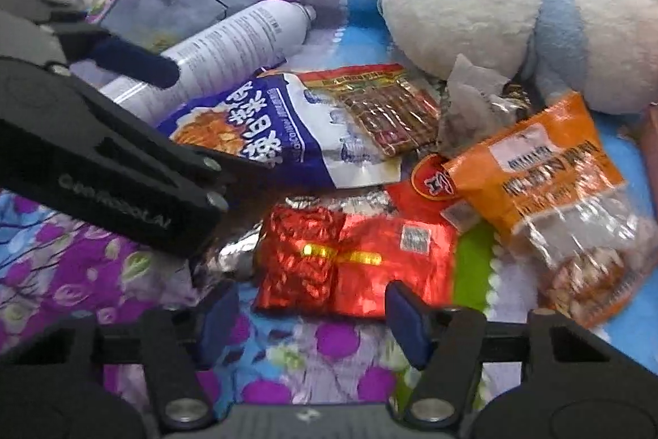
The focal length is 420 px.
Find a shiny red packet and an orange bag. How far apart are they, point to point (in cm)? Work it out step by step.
Shiny red packet: at (324, 261), depth ≈ 19.8 cm
Orange bag: at (544, 182), depth ≈ 18.7 cm
Offset in the image plane ≈ 11.6 cm
Depth offset = 19.8 − 18.7 = 1.1 cm
Distance = √(offset in the image plane² + depth offset²) = √(11.6² + 1.1²) = 11.7 cm
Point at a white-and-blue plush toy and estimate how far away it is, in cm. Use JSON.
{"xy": [591, 28], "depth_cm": 21.0}
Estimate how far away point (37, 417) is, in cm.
4.7
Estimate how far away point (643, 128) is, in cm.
21.7
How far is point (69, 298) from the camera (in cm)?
20.7
